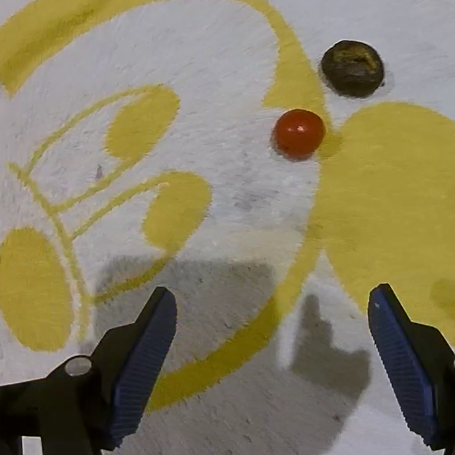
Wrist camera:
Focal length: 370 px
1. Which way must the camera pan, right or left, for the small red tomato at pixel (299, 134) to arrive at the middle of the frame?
right
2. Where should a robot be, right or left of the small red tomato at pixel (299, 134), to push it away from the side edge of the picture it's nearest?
right
